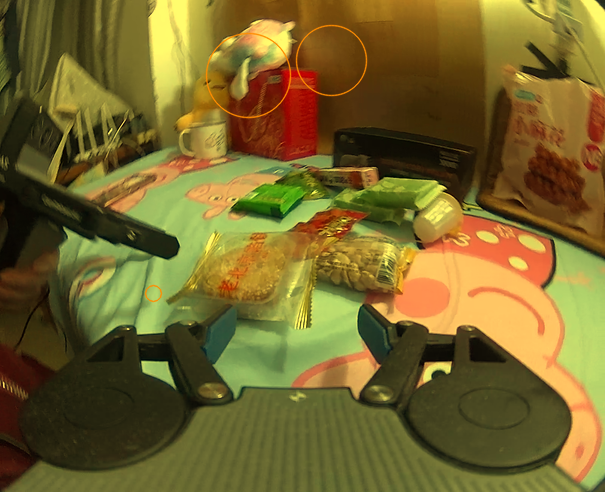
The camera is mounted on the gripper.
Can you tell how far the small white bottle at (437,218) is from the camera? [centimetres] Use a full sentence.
Relative to the camera, the small white bottle at (437,218) sits at a depth of 25.0 centimetres.
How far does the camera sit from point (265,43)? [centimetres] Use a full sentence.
The range from the camera to point (265,43) is 48.8 centimetres.
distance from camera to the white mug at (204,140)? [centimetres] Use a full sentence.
The depth at the white mug at (204,140) is 58.8 centimetres.
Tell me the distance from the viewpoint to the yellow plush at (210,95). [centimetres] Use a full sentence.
The camera's distance to the yellow plush at (210,95) comes out to 60.6 centimetres.
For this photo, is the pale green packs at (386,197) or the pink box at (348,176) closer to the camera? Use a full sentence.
Looking at the pale green packs at (386,197) and the pink box at (348,176), what sits nearer the lens is the pale green packs.
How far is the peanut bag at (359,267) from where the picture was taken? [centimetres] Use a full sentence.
The peanut bag at (359,267) sits 20.8 centimetres from the camera.
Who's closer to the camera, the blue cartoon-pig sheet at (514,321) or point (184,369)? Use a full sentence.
Checking the blue cartoon-pig sheet at (514,321) against point (184,369), the one with less depth is point (184,369).
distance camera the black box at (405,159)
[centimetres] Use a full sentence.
Judging by eye, the black box at (405,159) is 34.1 centimetres from the camera.
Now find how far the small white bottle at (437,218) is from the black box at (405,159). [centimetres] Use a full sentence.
The 3D distance between the black box at (405,159) and the small white bottle at (437,218) comes to 12.4 centimetres.
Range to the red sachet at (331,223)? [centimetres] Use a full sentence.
Judging by eye, the red sachet at (331,223) is 27.2 centimetres from the camera.
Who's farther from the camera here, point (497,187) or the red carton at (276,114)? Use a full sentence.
When point (497,187) and the red carton at (276,114) are compared by camera distance, the farther is the red carton at (276,114).
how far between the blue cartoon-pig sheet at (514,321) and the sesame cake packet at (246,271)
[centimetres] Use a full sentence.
As the crow flies, the blue cartoon-pig sheet at (514,321) to the sesame cake packet at (246,271) is 20.6 centimetres.
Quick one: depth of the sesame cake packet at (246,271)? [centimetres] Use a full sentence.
The sesame cake packet at (246,271) lies at roughly 18.5 centimetres from the camera.
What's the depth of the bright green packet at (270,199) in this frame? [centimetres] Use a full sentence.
In camera coordinates, the bright green packet at (270,199) has a depth of 32.6 centimetres.
